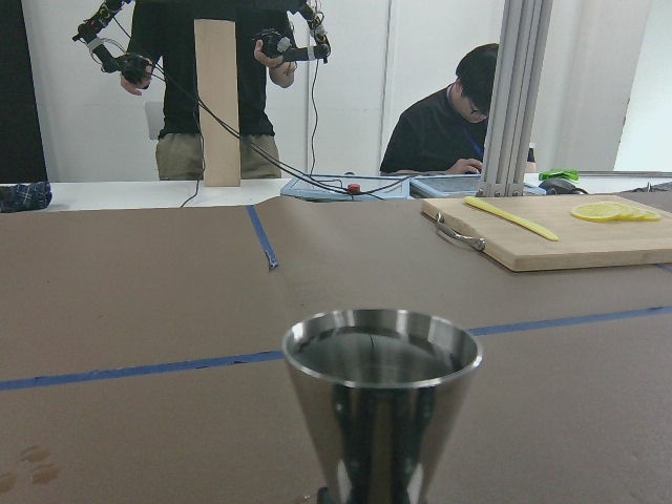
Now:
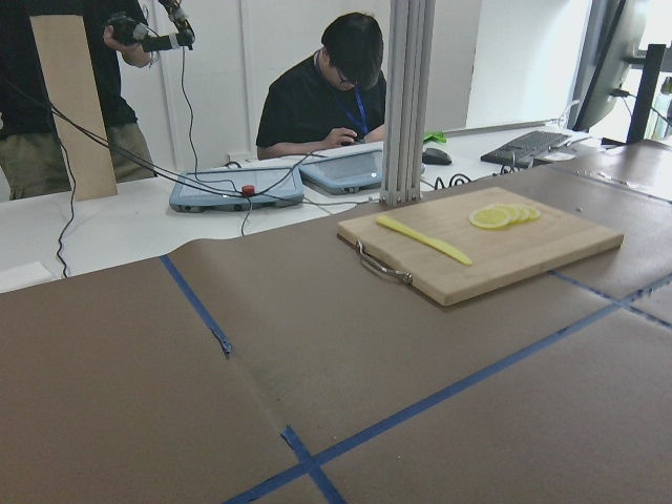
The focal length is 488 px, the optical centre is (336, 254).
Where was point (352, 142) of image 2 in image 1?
[476, 174]
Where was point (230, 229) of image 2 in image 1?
hidden
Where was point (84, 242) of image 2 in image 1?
hidden
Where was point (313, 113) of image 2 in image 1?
[440, 144]
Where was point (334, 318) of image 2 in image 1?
[387, 262]
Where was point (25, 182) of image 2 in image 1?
[171, 173]
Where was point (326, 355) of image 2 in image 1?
[366, 285]
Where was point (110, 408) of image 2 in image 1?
[150, 285]
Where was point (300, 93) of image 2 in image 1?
[430, 123]
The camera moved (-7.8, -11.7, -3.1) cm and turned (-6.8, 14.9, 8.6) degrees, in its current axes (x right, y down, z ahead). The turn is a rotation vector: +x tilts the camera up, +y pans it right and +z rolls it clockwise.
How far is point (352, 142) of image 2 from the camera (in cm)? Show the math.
Match in image 1: (476, 174)
Lens distortion: small
Corrected for the turn = (476, 174) rotated by (6.8, -14.9, -8.6) degrees = (330, 106)
Disparity in y = 106 - 142 = -36 px
Pixels from centre = 106 - 254 = -148 px
Depth = (focal length * move down - pixels from centre * move ahead) / disparity = (488 * (-11.7) - (-148) * (-3.1)) / (-36) = (-5709.6 - 458.8) / (-36) = -6168.4 / (-36) = 171.3 cm
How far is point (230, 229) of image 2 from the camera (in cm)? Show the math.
Match in image 1: hidden, so can't triangulate
Depth ~ 98.8 cm
